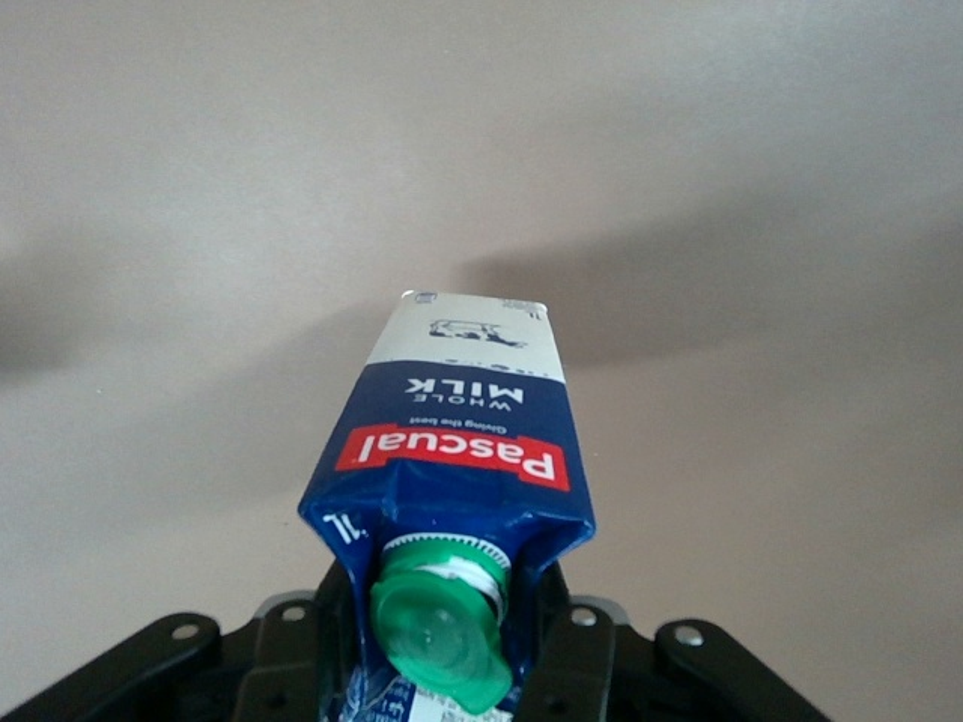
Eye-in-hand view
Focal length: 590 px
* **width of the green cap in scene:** 2.8 cm.
